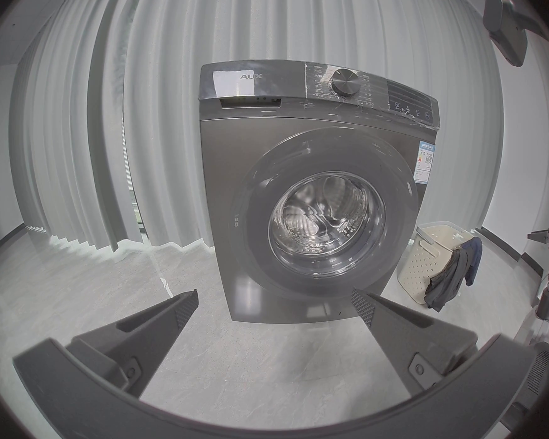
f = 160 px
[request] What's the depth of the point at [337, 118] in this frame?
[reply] 0.277 meters
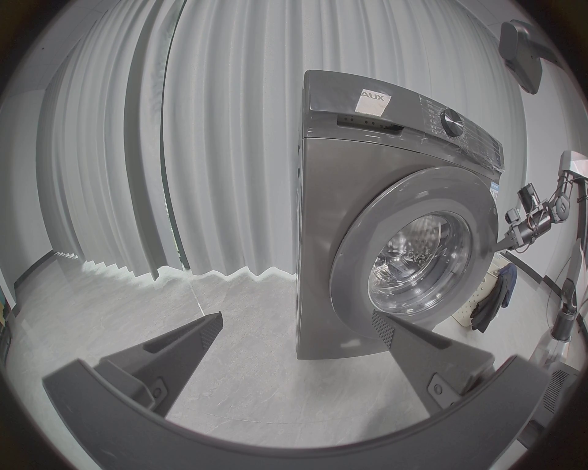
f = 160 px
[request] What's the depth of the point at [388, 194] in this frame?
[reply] 0.228 meters
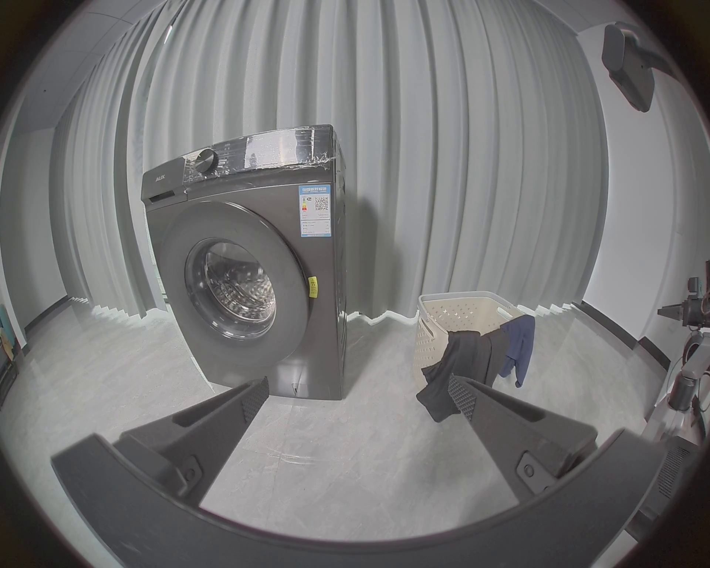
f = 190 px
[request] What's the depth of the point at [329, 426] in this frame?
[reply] 0.556 meters
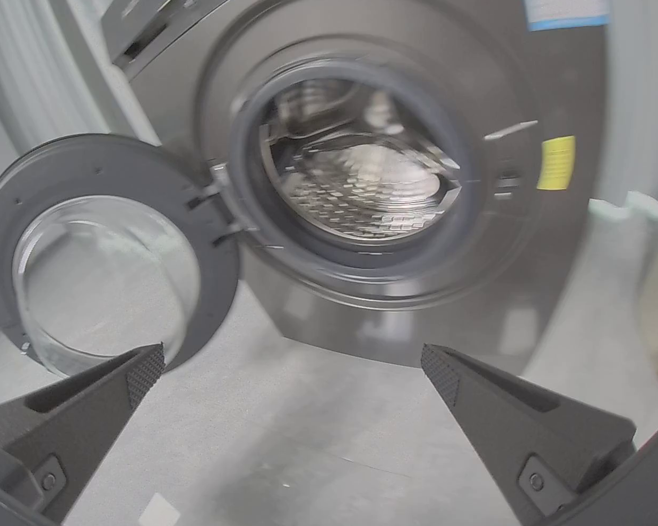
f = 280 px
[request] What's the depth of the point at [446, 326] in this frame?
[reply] 0.430 meters
